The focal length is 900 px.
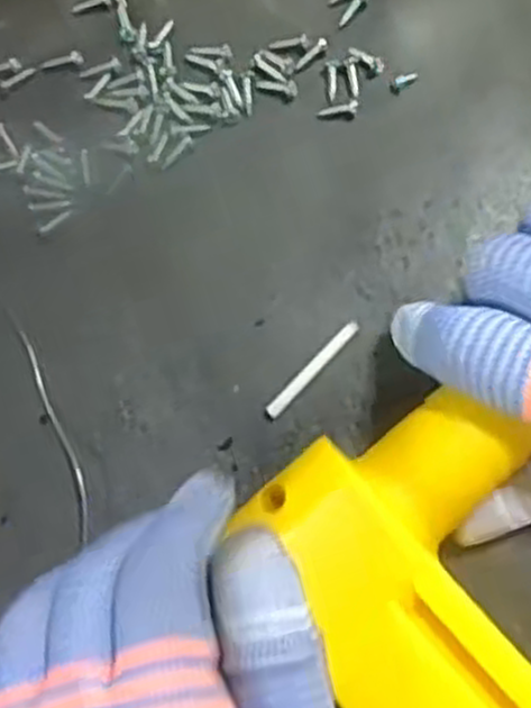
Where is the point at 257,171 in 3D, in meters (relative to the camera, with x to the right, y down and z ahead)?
(-0.002, -0.063, 0.310)

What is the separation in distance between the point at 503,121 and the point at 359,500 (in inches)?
5.84

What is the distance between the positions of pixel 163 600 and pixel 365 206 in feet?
0.486

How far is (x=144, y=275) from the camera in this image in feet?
1.007

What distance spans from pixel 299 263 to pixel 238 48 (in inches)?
3.16

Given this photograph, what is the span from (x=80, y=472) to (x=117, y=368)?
36mm

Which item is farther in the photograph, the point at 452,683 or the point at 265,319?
the point at 265,319

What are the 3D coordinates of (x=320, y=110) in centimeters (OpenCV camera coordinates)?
(1.9, -8.4, 31.1)

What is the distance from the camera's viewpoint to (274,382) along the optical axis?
0.295 metres

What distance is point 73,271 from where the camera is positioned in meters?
0.308

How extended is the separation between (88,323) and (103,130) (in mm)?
66

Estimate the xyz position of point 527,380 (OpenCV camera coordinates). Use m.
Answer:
(0.068, 0.007, 0.227)

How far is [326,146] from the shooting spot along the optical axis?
1.016 ft

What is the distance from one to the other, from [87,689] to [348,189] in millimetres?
177

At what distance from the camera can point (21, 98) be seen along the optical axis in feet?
1.052

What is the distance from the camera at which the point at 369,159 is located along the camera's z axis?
308 millimetres

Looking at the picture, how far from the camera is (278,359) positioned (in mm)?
297

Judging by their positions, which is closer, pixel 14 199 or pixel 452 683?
pixel 452 683

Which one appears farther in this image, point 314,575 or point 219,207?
point 219,207

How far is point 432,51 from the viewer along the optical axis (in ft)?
1.019

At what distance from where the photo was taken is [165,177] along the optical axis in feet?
1.019
